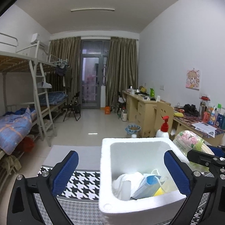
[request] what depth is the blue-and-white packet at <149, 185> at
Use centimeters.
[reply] 16.0 centimeters
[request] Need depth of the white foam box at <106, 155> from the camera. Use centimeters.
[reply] 18.0 centimeters
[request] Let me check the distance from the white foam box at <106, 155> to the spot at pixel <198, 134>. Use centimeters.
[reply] 81.4 centimeters
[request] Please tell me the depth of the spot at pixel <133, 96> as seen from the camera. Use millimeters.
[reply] 2229 millimeters
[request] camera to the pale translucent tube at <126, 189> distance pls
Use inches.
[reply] 7.9 inches
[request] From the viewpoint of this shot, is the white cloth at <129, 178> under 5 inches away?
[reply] No
